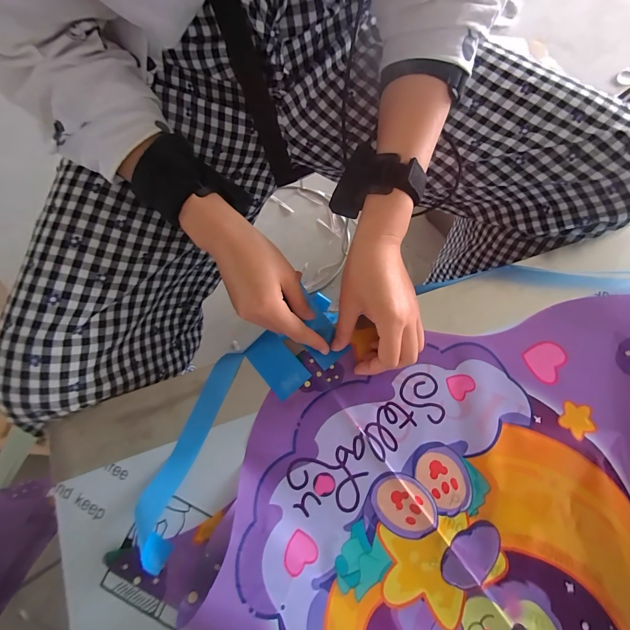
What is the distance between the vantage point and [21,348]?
274 millimetres

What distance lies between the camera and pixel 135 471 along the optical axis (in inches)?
11.96

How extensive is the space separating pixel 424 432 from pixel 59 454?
0.373 metres

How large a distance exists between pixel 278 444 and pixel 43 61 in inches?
14.61

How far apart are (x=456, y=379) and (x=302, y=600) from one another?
247mm

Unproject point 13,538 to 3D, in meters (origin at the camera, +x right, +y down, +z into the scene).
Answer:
(-0.413, 0.306, 0.421)

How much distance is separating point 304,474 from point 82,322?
0.258 meters

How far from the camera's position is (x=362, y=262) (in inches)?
11.09

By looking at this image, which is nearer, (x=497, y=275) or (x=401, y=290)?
(x=401, y=290)

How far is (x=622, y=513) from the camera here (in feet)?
0.965

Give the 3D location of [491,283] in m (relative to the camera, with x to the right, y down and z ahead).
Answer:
(0.205, -0.036, 0.356)

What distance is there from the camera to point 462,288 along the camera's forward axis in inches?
13.84

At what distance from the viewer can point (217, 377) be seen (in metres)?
0.326

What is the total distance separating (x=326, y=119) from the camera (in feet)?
1.148

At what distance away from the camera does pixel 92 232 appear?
29.7 cm

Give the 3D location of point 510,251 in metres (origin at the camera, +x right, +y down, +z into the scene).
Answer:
(0.271, -0.089, 0.426)

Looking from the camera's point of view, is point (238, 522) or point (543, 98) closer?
point (238, 522)

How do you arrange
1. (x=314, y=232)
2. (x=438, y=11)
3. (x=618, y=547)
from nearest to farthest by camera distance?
1. (x=438, y=11)
2. (x=618, y=547)
3. (x=314, y=232)

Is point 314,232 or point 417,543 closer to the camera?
point 417,543

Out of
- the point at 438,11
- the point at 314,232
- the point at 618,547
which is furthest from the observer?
the point at 314,232

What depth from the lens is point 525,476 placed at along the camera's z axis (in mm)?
302

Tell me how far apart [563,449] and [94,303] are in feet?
1.591

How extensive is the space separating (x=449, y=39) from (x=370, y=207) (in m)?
0.135
